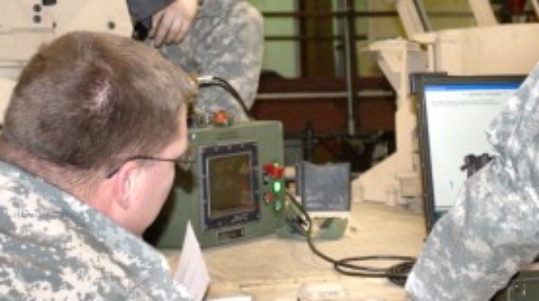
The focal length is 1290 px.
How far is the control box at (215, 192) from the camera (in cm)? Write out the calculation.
Edges: (153, 224), (282, 224)
Physical span ≈ 27.8 cm
Apparent span = 282 - 153 = 129 px
Depth = focal length * physical span / apparent span = 1290 * 27.8 / 129 = 278.0 cm
